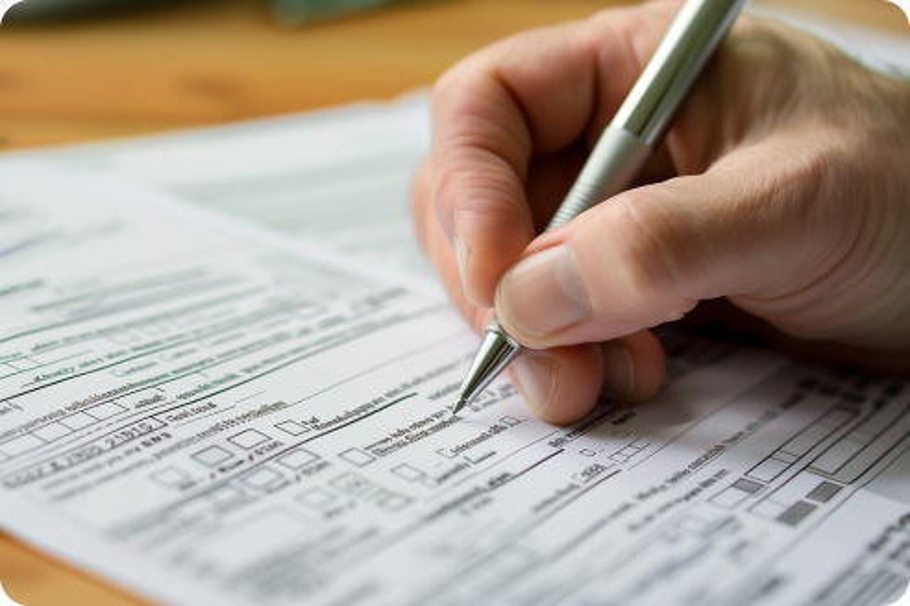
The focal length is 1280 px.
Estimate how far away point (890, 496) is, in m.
0.20
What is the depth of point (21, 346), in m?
0.23
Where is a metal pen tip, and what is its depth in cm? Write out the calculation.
Pixel: (487, 363)
Opposite edges: (455, 412), (504, 329)
Size in pixels = √((504 - 455)² + (412 - 329)²) = 96 px
Physical size ≈ 1.7 cm
Distance = focal length × physical size / size in pixels = 1280 × 1.7 / 96 = 22.7 cm
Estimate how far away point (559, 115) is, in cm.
27.4
